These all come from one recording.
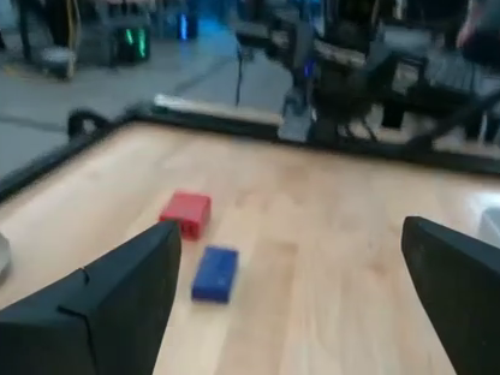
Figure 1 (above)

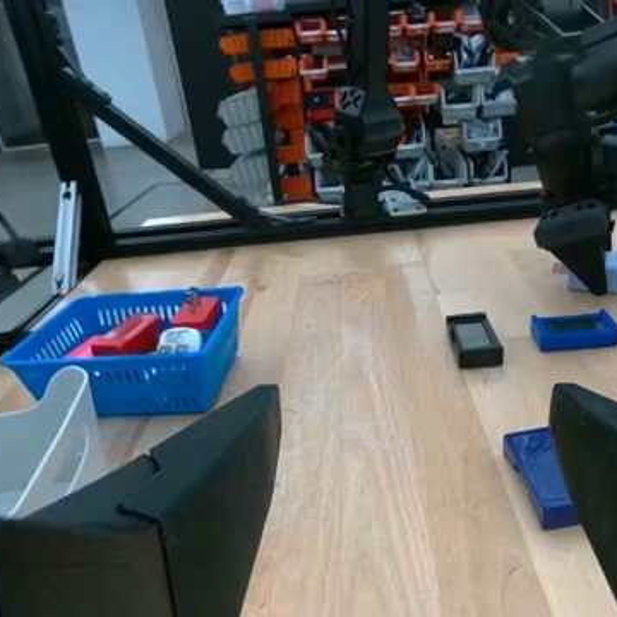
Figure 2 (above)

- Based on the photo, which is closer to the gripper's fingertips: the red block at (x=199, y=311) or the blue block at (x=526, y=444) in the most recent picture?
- The blue block.
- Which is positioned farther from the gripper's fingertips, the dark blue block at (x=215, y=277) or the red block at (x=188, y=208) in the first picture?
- The red block.
